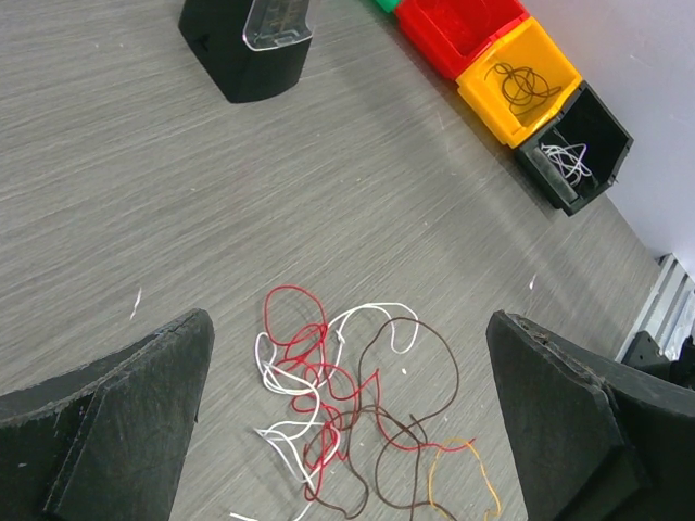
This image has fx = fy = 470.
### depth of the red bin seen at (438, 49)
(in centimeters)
60.9 cm

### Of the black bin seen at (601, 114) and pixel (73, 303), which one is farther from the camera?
the black bin seen at (601, 114)

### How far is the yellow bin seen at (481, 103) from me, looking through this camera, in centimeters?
61.2 cm

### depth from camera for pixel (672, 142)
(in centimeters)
69.2 cm

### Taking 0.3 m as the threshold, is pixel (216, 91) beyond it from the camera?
yes

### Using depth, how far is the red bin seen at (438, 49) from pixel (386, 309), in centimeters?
36.6 cm

